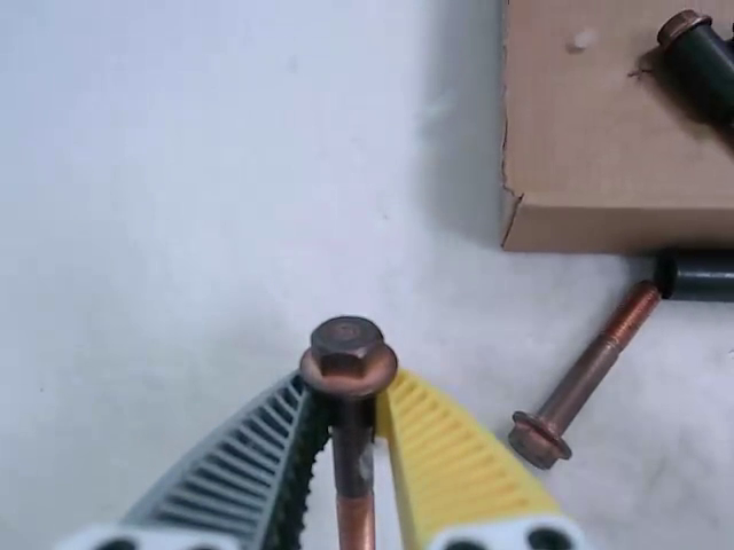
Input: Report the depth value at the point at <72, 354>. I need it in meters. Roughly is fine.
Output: It's 0.21 m away.
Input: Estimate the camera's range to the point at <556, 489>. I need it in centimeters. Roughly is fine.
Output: Somewhere near 17 cm.
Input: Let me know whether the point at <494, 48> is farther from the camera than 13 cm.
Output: yes
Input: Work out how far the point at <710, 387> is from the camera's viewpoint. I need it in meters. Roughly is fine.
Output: Looks like 0.18 m.
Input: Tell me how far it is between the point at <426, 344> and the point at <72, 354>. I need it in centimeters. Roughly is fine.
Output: roughly 14 cm
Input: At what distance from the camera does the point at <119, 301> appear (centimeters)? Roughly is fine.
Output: That's 22 cm.
